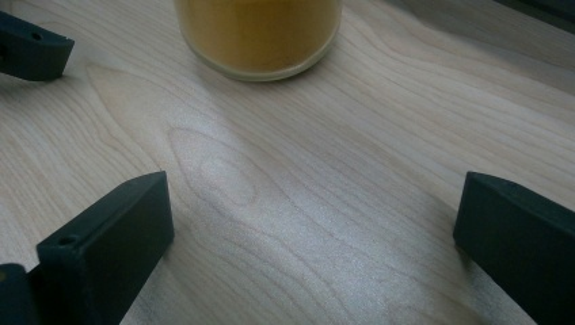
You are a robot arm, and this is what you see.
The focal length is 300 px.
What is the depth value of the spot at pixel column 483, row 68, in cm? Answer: 13.7 centimeters.
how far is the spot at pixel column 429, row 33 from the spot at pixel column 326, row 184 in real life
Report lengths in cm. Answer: 10.1 centimeters.
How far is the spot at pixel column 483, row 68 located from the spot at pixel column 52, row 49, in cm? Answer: 19.4 centimeters.
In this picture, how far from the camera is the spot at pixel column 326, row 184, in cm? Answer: 11.0 centimeters.
